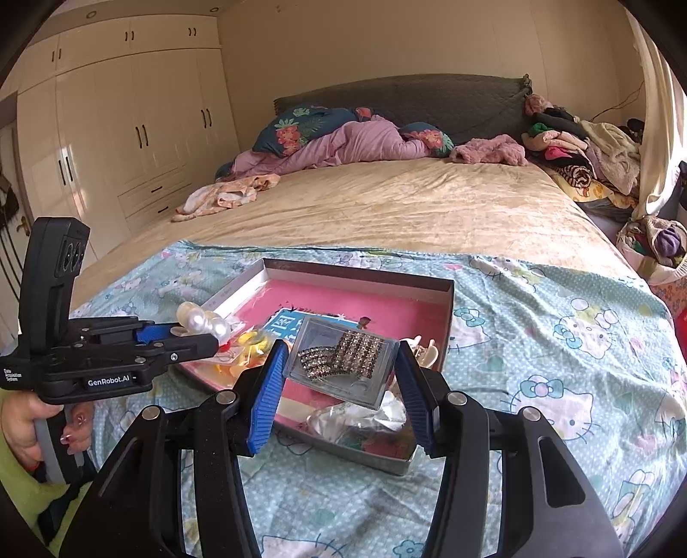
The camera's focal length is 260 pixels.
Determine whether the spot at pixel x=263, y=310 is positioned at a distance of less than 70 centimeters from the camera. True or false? True.
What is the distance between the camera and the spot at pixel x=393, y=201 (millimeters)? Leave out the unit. 680
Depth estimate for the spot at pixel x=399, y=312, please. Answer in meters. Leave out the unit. 0.322
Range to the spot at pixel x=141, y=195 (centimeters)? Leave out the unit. 170.4
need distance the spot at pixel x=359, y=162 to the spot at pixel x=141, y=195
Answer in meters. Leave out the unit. 1.860
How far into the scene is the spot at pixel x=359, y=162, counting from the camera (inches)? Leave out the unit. 54.5
